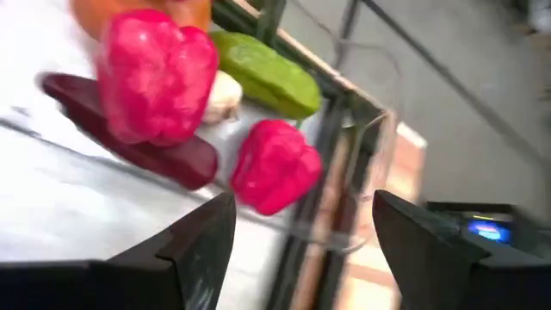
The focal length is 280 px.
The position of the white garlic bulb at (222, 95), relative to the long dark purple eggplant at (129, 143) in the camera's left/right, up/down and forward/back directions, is 5 centimetres to the right, 4 centimetres up and 5 centimetres forward.
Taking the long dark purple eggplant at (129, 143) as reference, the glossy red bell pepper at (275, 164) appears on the right side in the photo.
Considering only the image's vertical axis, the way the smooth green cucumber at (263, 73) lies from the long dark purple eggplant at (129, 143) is up.
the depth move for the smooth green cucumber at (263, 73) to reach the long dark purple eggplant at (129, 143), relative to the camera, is closer
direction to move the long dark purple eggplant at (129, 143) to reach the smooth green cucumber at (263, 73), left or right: right
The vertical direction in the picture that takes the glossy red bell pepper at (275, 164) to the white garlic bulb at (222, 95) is up.
